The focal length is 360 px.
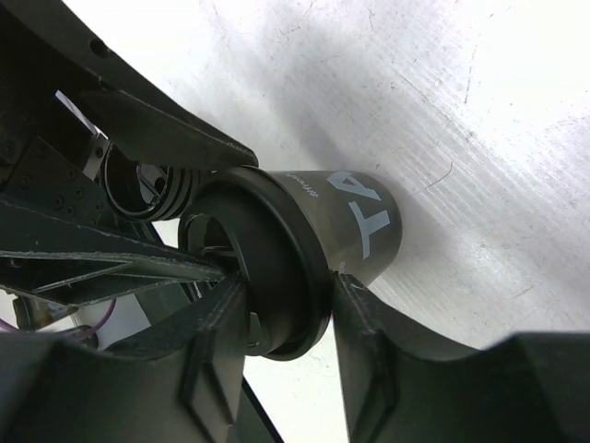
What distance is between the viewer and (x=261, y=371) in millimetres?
350

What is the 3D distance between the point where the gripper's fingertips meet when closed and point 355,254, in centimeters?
3.4

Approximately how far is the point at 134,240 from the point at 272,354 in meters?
0.076

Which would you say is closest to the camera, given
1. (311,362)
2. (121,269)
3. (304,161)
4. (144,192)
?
(121,269)

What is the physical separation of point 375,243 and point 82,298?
0.459ft

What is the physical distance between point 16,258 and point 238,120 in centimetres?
19.0

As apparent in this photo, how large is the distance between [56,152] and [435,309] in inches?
8.25

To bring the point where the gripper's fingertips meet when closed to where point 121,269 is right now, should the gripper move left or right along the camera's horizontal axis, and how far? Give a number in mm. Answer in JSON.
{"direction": "left", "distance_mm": 66}

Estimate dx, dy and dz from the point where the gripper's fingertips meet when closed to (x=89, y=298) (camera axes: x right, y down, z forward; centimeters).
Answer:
(-9.0, 1.7, 1.5)

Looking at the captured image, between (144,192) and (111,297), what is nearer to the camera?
(111,297)

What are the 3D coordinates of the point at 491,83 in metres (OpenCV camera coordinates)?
(0.091, -0.062, 0.164)

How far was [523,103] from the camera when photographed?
158 mm

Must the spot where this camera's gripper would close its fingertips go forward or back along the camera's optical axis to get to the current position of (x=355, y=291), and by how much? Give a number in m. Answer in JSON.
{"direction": "back", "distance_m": 0.032}

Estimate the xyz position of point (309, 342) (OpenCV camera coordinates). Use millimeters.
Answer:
(6, 49, 144)

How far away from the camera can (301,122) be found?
24.6 cm

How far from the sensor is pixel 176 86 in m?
0.339

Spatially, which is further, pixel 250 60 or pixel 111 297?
pixel 250 60

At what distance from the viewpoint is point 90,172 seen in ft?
0.610

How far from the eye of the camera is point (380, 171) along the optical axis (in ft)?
0.700

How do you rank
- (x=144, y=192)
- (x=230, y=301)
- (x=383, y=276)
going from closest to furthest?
(x=230, y=301) → (x=383, y=276) → (x=144, y=192)

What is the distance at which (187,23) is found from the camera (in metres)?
0.306

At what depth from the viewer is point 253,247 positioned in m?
0.129

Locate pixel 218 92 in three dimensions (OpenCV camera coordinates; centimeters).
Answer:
(-6.1, -10.5, 29.8)

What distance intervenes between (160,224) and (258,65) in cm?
24.3

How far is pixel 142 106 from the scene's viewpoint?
0.152 metres

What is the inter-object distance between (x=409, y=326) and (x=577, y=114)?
126mm

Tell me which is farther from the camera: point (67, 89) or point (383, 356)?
point (67, 89)
